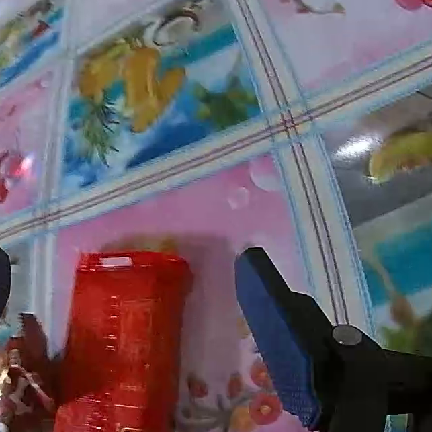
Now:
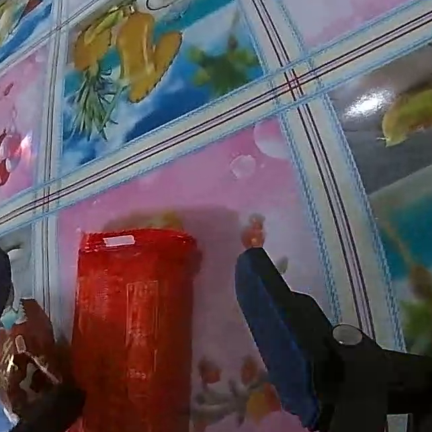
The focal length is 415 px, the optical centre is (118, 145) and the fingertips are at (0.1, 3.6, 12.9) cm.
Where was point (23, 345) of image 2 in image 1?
[18, 359]
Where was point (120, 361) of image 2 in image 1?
[112, 375]
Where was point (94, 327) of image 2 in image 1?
[87, 343]
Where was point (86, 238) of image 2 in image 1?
[84, 258]
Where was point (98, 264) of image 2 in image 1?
[94, 283]
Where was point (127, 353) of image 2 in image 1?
[119, 367]
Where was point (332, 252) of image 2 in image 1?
[317, 279]
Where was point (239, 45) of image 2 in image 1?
[240, 84]
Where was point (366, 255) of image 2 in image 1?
[349, 283]
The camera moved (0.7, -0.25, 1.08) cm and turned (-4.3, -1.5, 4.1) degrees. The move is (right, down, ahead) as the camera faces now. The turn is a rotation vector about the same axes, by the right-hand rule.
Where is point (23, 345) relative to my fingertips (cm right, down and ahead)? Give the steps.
Same point in image 1: (18, 359)
Lens distortion: large, but it has little effect on this depth
Without the rotation = (18, 359) rotated by (4.3, 1.5, -4.1) degrees = (47, 326)
Parallax in x = 47 - 23 = 24 px
Pixels from centre = 47 - 118 = -71 px
Depth = (focal length * move right - pixels from centre * move ahead) / parallax = (415 * 0.7 - (-71) * 1.08) / 24 = (290.5 - (-76.68)) / 24 = 367.18 / 24 = 15.3 cm
Right of the camera ~ -3.9 cm
Down from the camera ~ 8.2 cm
Offset = (right, down, depth) - fingertips = (-3.9, 8.2, 15.3) - (0.1, 3.6, 12.9) = (-4.0, 4.6, 2.4) cm
Between the fingers? no
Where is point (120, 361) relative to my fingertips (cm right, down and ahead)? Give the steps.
Same point in image 1: (112, 375)
Lens distortion: too large to triangulate
Depth ~ 14.0 cm
Right of the camera ~ 0.1 cm
Down from the camera ~ 8.1 cm
Offset = (right, down, depth) - fingertips = (0.1, 8.1, 14.0) - (0.1, 3.6, 12.9) = (0.0, 4.5, 1.1) cm
Between the fingers? no
